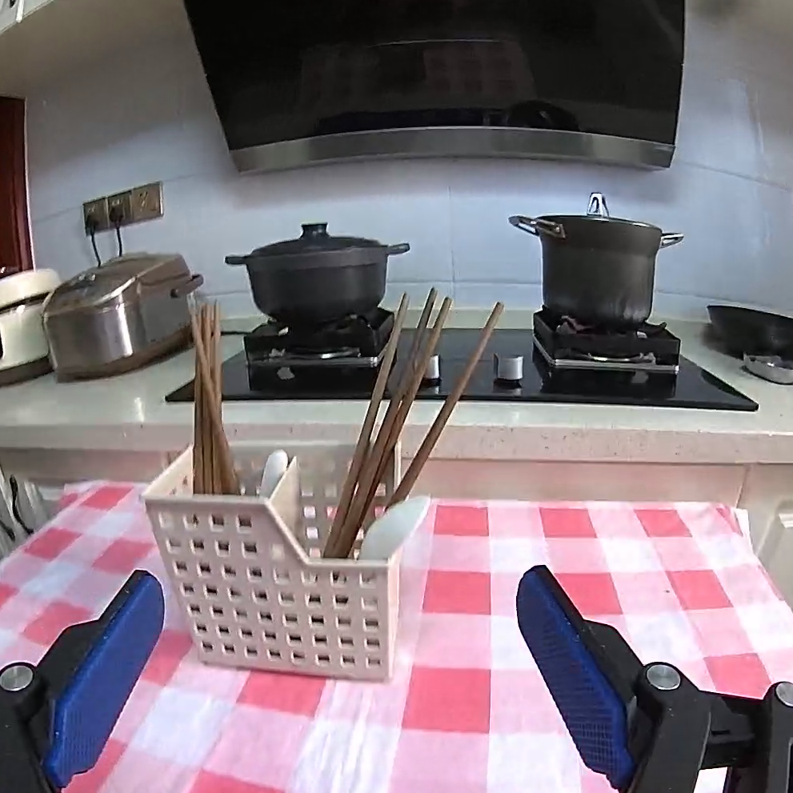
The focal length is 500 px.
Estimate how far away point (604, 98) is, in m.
0.64
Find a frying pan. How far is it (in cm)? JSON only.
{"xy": [745, 330], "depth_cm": 68.8}
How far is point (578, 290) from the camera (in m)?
0.64
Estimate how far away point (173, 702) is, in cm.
29.9
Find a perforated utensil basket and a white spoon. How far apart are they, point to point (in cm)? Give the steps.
Perforated utensil basket: at (260, 598), depth ≈ 29.4 cm
White spoon: at (389, 533), depth ≈ 27.2 cm
Gap in the image plane ≈ 9.0 cm
Depth gap = 29.4 − 27.2 = 2.2 cm
Total distance = √(gap in the image plane² + depth gap²) = √(9.0² + 2.2²) = 9.3 cm
